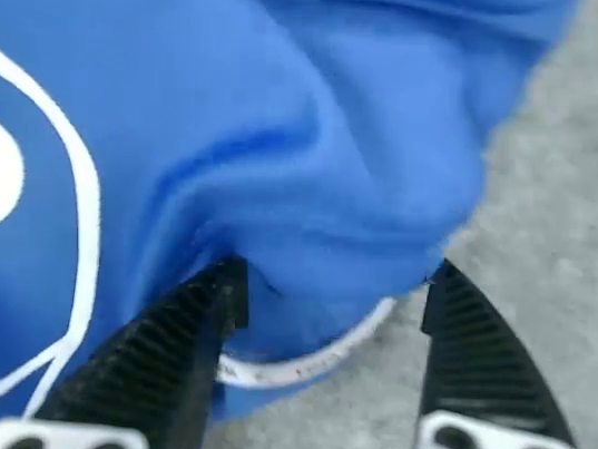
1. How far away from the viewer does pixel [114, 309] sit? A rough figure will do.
14 centimeters
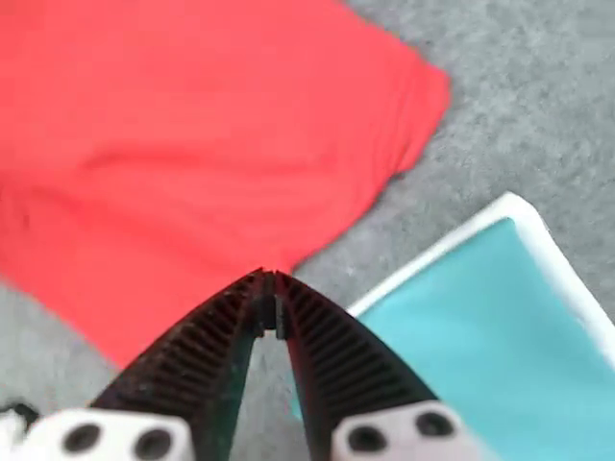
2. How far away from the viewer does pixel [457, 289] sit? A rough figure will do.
21 centimeters
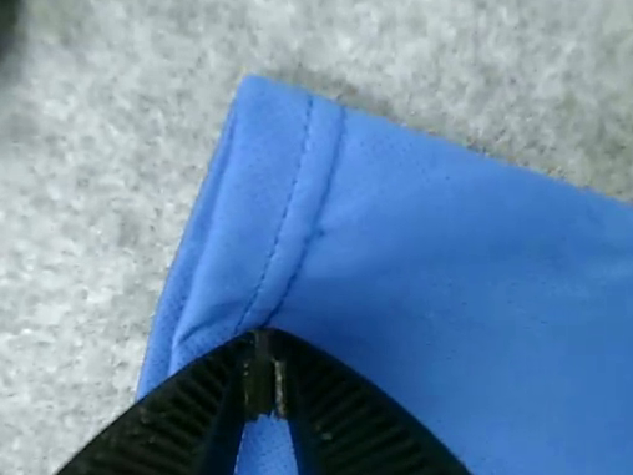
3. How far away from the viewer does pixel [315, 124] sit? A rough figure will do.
10 centimeters
